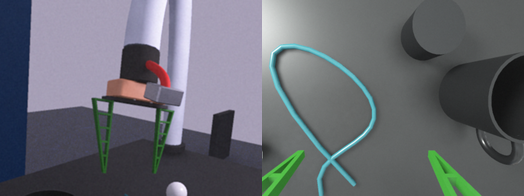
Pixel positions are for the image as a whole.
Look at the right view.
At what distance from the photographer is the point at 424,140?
0.23m

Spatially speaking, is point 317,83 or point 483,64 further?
point 317,83

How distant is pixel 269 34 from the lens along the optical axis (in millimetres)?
177

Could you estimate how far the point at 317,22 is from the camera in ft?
0.62

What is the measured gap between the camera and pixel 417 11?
0.17 metres

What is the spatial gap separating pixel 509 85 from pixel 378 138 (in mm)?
178

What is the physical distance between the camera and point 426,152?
0.761ft

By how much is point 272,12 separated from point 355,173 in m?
0.22

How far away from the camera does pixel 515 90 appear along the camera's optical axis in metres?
0.21

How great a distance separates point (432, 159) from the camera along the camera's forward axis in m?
0.12

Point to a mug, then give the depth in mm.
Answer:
(508, 100), 221 mm

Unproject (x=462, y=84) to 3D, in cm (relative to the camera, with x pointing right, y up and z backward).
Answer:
(7.4, 1.5, -18.3)

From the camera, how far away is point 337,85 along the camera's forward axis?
0.650 ft

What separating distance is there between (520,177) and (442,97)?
0.19 m

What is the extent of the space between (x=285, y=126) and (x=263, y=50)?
3.64 inches

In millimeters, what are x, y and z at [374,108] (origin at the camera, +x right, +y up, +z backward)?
(-24, -13, -205)
